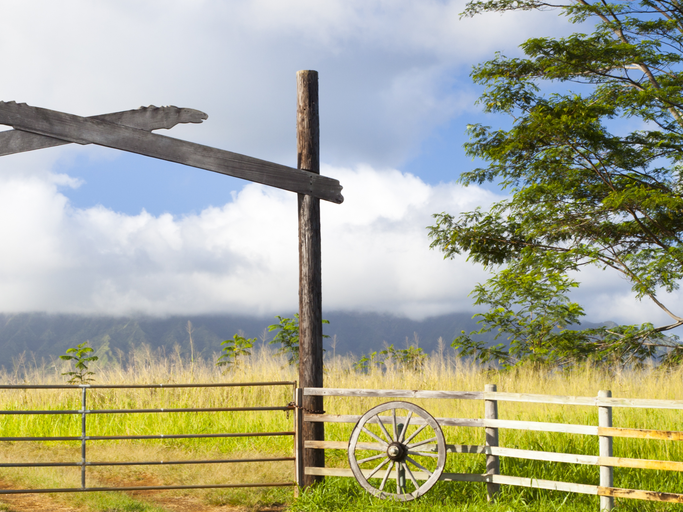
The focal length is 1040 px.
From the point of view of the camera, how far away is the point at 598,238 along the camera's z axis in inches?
1008

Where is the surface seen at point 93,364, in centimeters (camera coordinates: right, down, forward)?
(-605, 263, 2607)

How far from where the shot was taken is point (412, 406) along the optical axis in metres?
12.3

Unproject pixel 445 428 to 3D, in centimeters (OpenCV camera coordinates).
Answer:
(130, 211, 1294)

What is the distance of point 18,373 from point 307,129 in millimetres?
10995

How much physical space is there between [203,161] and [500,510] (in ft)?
17.8

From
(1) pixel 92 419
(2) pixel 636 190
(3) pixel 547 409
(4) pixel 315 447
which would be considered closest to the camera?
(4) pixel 315 447

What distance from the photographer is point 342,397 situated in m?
17.0

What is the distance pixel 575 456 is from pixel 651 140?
15.0m

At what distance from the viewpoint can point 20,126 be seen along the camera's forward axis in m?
12.4

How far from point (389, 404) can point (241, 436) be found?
221 centimetres

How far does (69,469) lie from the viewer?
49.0 ft

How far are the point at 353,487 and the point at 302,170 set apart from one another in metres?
3.94

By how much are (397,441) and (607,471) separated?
245cm

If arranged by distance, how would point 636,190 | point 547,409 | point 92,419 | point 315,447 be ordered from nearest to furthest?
point 315,447 → point 547,409 → point 92,419 → point 636,190

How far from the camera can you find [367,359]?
21427 millimetres

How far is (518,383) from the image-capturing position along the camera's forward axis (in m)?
17.8

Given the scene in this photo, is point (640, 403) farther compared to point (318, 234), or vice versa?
point (318, 234)

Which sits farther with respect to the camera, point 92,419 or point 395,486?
point 92,419

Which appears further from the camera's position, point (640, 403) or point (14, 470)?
point (14, 470)

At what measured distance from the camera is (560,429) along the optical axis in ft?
36.1

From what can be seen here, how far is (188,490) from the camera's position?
1322 cm

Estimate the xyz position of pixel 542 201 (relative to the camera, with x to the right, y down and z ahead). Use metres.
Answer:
(4.85, -1.33, 24.78)
